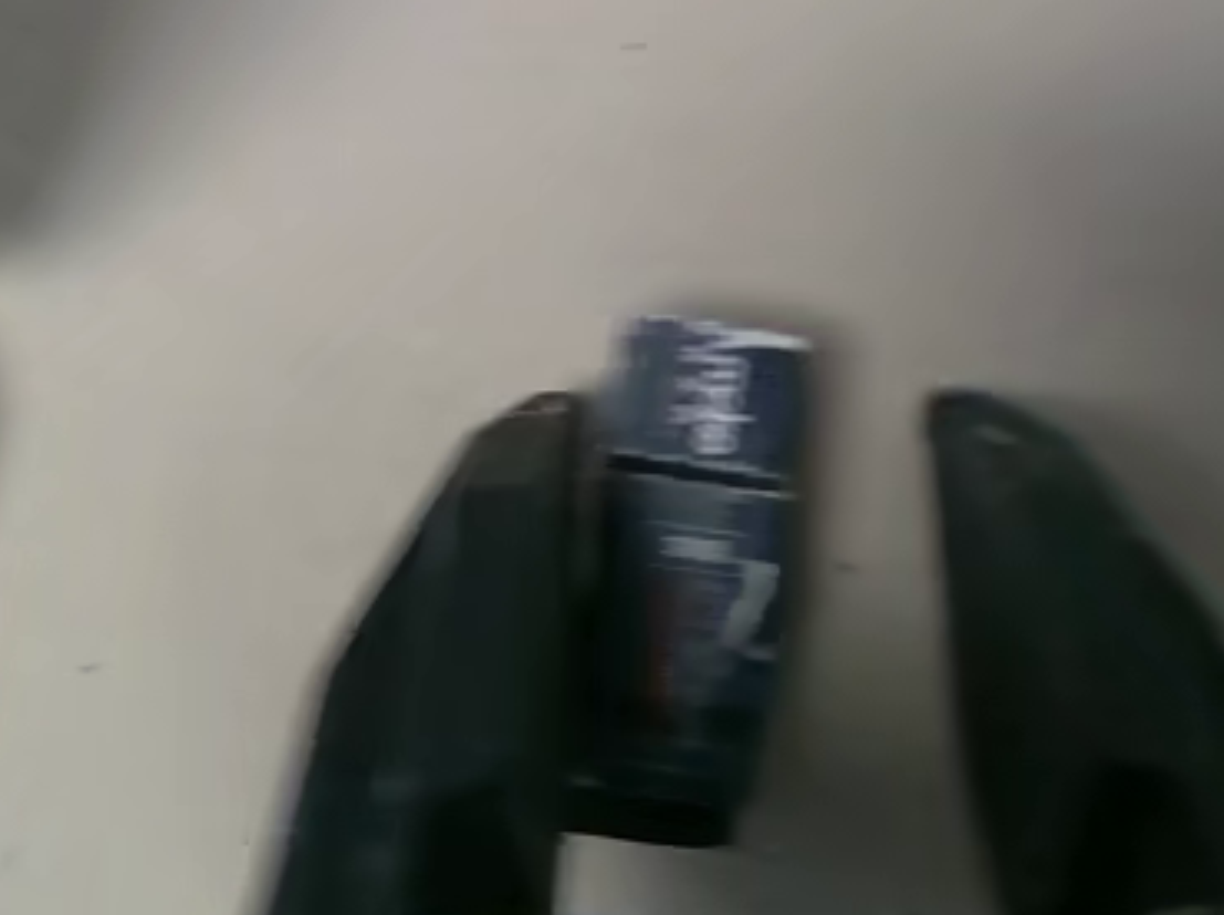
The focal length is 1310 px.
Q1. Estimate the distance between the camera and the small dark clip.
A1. roughly 0.110 meters

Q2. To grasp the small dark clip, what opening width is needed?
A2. roughly 0.017 meters

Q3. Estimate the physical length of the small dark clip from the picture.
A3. roughly 0.045 meters

